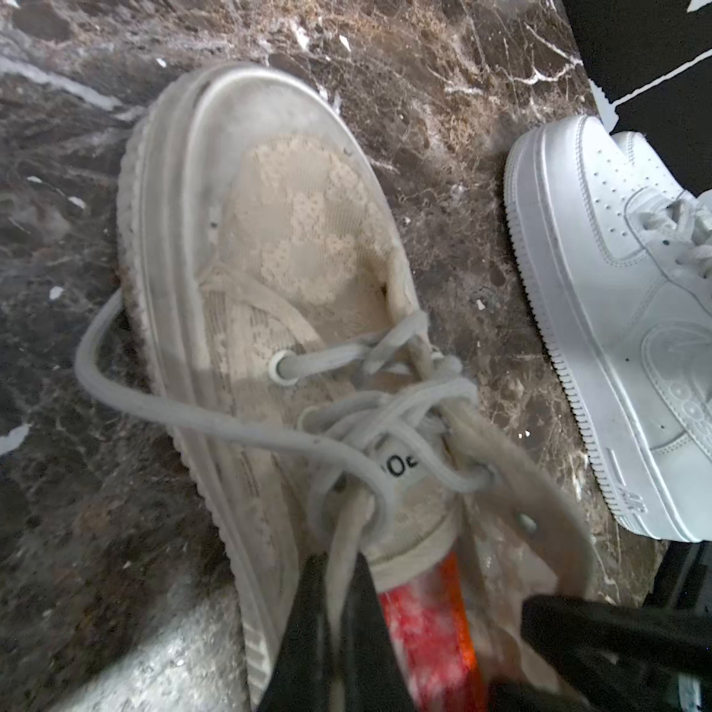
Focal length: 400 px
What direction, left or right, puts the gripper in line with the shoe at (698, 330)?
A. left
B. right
B
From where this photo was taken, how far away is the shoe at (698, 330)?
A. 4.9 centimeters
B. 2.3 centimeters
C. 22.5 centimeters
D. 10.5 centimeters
C
